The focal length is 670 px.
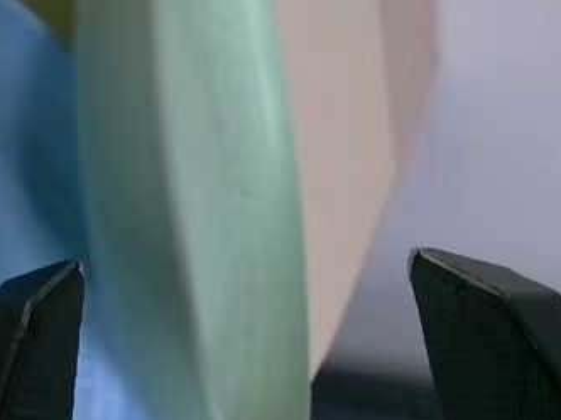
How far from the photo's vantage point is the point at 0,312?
0.07 meters

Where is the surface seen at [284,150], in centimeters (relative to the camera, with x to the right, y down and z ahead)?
(0.1, -2.3, 27.1)

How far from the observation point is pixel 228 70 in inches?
9.46

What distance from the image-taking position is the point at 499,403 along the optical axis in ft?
0.26

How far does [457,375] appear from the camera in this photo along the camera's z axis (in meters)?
0.09

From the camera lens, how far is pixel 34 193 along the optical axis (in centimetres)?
16.5

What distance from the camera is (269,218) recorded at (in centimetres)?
26.4

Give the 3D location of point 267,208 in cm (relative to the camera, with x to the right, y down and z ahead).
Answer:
(-0.5, -0.1, 26.3)

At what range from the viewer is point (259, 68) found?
0.830ft

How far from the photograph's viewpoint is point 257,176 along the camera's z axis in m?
0.26

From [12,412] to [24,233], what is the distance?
112mm

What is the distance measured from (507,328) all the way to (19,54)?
0.394 ft

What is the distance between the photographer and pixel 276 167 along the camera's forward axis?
26.6 cm

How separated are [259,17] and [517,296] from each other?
18.8 cm

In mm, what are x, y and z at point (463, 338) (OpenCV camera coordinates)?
(23, 17, 90)
